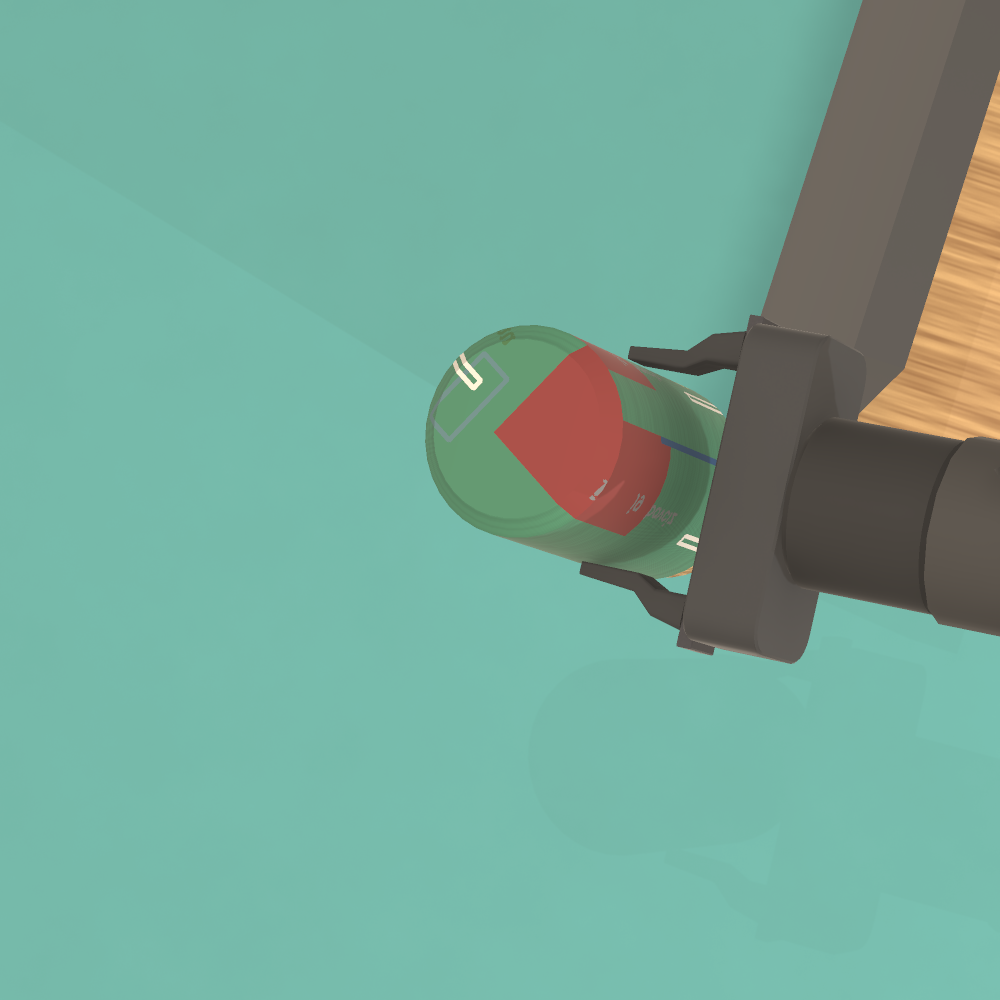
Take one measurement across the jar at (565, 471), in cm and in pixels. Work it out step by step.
Actual size ≈ 7.2 cm
Opposite edges: (541, 549), (605, 351)
Size in the image = √((605 - 541)² + (549 - 351)²) = 208 px
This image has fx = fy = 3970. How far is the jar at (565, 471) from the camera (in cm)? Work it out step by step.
Distance = focal length × actual size / size in the image = 3970 × 7.2 / 208 = 137.4 cm
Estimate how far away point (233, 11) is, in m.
2.390
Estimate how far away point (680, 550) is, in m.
1.439
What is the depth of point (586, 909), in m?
2.348
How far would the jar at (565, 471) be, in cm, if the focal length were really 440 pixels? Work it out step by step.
Distance = focal length × actual size / size in the image = 440 × 7.2 / 208 = 15.2 cm
